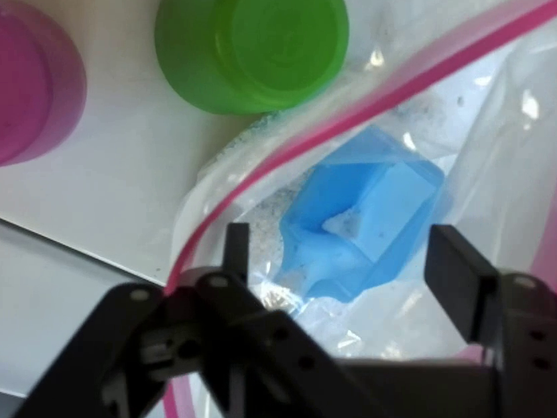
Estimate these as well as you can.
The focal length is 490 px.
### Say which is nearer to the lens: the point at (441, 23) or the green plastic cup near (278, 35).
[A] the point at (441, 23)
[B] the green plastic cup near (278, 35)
B

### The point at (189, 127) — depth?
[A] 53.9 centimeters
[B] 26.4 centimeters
B

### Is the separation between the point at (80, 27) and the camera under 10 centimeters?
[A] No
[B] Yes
A

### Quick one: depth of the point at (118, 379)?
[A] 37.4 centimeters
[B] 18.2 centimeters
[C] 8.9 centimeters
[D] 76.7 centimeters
C

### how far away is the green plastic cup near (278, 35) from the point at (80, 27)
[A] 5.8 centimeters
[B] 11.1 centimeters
B

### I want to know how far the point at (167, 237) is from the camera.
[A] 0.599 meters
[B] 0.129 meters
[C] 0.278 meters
C

